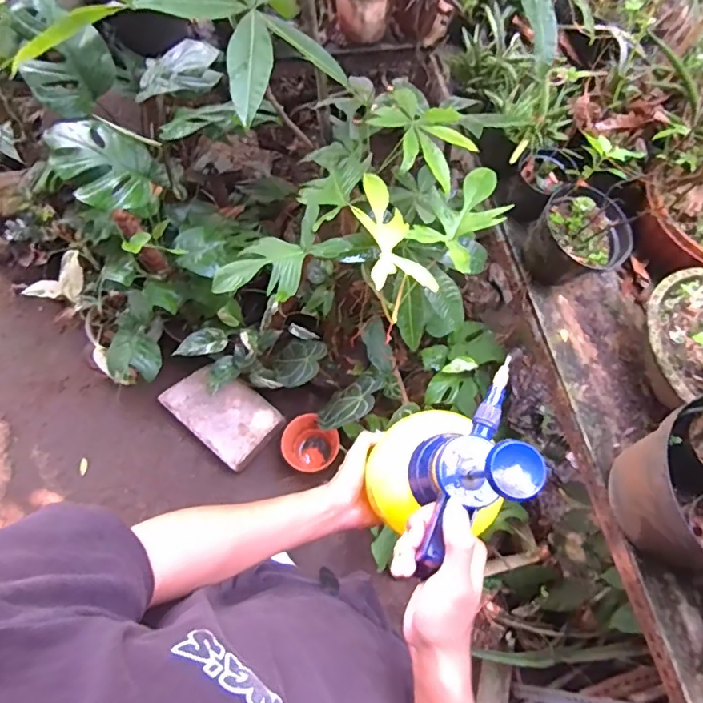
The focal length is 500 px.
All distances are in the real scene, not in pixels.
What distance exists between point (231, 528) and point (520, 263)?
79.6 cm

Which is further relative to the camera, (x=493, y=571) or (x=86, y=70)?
(x=493, y=571)

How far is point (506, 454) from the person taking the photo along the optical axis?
0.289 meters

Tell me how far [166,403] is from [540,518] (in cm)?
112.2

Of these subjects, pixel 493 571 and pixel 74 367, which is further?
pixel 74 367

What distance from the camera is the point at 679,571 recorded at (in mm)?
796

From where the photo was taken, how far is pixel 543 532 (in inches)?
55.72

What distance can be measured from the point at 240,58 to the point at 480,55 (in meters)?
0.596

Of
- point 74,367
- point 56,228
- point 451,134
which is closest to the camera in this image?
point 451,134

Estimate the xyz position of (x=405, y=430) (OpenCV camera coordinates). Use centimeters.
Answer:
(5.4, 7.9, 50.1)

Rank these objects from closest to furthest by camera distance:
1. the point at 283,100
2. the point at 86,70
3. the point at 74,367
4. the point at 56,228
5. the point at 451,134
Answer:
the point at 451,134 → the point at 86,70 → the point at 56,228 → the point at 74,367 → the point at 283,100

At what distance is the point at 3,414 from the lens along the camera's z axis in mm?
1508

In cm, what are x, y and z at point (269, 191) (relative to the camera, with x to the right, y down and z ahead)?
(-23.4, -45.6, 142.3)

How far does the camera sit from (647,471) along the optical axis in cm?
73.4

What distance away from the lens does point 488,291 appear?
106.02 inches

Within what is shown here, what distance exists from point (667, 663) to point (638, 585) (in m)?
0.110

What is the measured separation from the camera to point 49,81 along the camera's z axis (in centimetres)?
98.7

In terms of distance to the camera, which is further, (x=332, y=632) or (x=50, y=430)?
(x=50, y=430)

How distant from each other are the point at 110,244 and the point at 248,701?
0.999 m

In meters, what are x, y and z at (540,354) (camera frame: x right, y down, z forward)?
(0.373, 0.006, 0.982)

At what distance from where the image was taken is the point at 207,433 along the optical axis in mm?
1415

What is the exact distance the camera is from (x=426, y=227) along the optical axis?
2.725 ft

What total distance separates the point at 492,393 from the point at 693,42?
1125 millimetres
